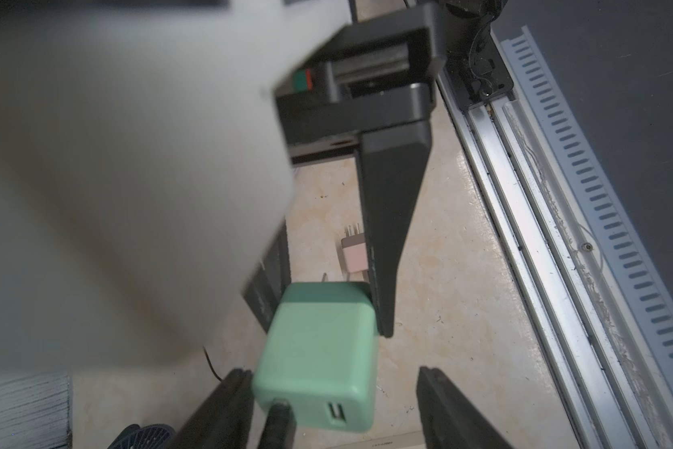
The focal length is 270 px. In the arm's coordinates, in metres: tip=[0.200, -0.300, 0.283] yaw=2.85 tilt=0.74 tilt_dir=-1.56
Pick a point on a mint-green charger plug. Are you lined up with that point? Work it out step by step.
Mint-green charger plug: pixel (316, 370)
Where the gripper would land if it went straight down: (327, 373)
Offset right in the picture ≈ -0.001 m
Offset up in the picture ≈ 0.003 m
Picture right, in the arm's axes = (cos(yaw), sin(yaw)) = (cos(2.85), sin(2.85)) = (-0.958, 0.287)
Picture up, in the arm's axes = (-sin(yaw), cos(yaw)) = (-0.287, -0.958)
Move = offset right × picture right + offset up × picture up = -0.001 × (-0.958, 0.287) + 0.003 × (-0.287, -0.958) = (0.000, -0.003) m
New position = tip + move = (0.200, -0.300) + (0.000, -0.003) = (0.200, -0.303) m
Distance to move = √(0.000² + (-0.003)²) = 0.003 m
Lined up (within 0.02 m)? 0.003 < 0.02, so yes
